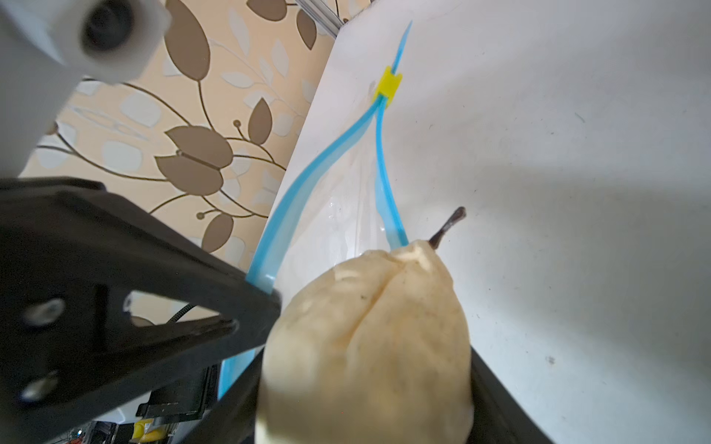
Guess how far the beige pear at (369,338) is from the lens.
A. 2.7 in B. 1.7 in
A

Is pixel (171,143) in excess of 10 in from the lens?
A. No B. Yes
B

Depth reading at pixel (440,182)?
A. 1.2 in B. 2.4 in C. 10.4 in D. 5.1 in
C

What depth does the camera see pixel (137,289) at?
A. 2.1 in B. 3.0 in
B

